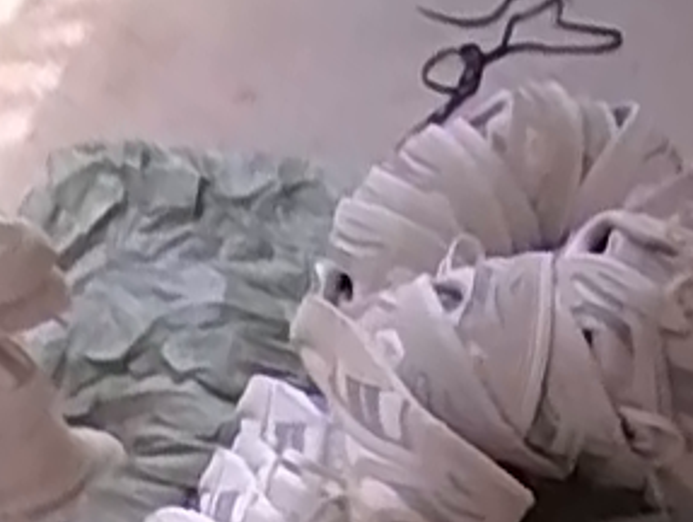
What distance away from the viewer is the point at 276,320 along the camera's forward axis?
1278 mm

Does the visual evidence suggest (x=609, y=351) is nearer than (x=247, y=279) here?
Yes

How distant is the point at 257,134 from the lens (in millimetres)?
1659

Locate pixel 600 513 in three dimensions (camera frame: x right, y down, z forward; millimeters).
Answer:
(203, 202, 1085)

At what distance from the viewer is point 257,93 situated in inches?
64.53

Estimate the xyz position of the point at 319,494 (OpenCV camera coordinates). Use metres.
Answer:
(-0.018, 0.156, 0.920)

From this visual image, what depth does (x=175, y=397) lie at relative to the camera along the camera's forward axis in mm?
1189

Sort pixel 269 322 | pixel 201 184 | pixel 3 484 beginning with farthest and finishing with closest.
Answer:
pixel 201 184 > pixel 269 322 > pixel 3 484

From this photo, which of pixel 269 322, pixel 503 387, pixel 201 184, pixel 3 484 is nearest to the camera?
pixel 503 387

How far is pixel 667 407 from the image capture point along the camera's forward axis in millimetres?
961

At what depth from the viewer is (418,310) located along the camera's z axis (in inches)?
36.55

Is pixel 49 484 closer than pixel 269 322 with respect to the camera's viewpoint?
Yes

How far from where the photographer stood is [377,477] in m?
0.867

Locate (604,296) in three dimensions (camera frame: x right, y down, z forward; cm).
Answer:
(17.8, 2.4, 94.1)

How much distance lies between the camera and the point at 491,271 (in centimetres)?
94.9

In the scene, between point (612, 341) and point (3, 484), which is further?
point (3, 484)

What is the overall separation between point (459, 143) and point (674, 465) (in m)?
0.356

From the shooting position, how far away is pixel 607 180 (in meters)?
1.204

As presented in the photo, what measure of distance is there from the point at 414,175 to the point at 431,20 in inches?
33.43

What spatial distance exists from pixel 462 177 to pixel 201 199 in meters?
0.330

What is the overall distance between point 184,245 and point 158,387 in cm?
17.9

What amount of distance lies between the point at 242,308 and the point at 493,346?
41.8cm

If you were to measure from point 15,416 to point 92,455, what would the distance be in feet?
0.332
